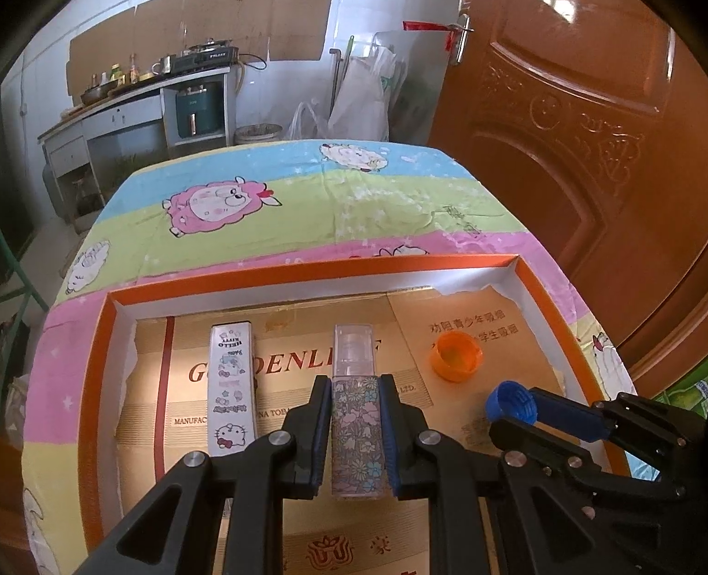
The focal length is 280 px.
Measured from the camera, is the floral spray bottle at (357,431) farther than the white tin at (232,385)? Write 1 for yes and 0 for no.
0
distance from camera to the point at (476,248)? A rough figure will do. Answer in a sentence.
From the lens, the point at (476,248) is about 0.26 m away.
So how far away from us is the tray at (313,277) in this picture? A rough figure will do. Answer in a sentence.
The camera's distance to the tray at (313,277) comes out to 0.17 m.
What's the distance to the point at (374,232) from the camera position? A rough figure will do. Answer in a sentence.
Along the camera's viewing axis, the point at (374,232) is 0.25 m out.
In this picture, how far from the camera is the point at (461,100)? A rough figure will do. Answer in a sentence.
The point at (461,100) is at a depth of 0.66 m.
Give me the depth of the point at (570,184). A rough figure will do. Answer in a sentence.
The point at (570,184) sits 0.42 m from the camera.
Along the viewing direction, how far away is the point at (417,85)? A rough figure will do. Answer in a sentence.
In this image, the depth of the point at (417,85) is roughly 1.13 m.
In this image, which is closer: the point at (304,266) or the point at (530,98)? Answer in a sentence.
Between the point at (530,98) and the point at (304,266), the nearer to the camera turns out to be the point at (304,266).
